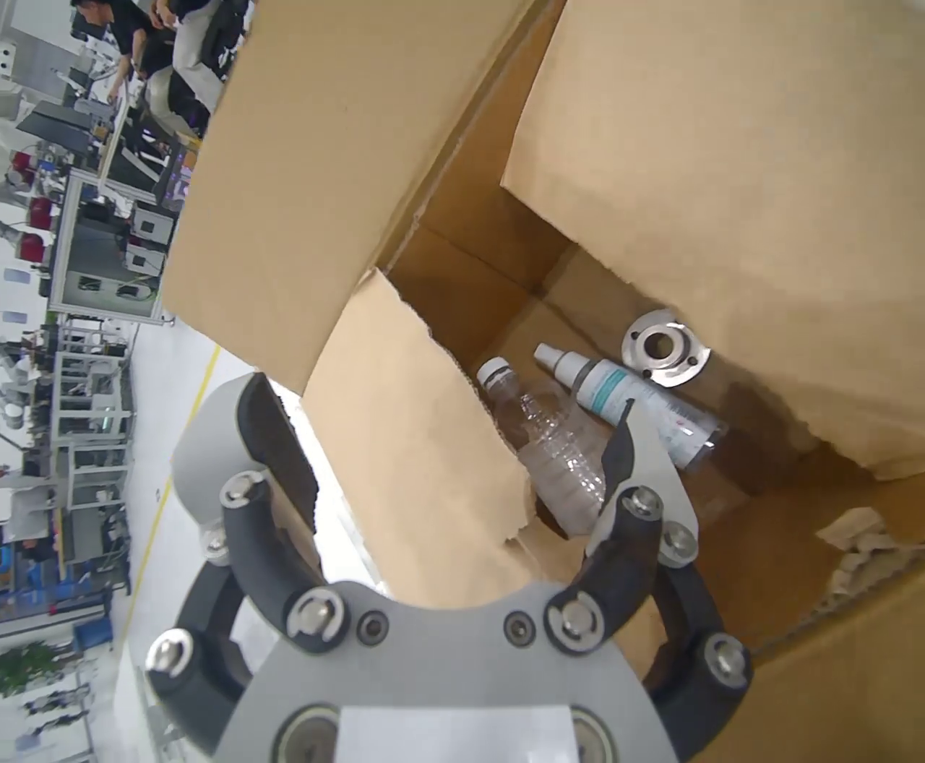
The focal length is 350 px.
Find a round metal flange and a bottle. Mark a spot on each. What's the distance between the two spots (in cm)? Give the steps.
Round metal flange: pixel (660, 348), depth ≈ 24.5 cm
Bottle: pixel (602, 385), depth ≈ 24.4 cm
Offset in the image plane ≈ 5.0 cm
Depth offset = 24.5 - 24.4 = 0.1 cm
Total distance = √(offset in the image plane² + depth offset²) = √(5.0² + 0.1²) = 5.0 cm
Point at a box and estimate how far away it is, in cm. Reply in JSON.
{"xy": [402, 134], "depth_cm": 18.3}
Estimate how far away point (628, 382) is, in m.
0.232
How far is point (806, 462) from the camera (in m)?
0.193
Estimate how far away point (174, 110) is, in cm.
228.8
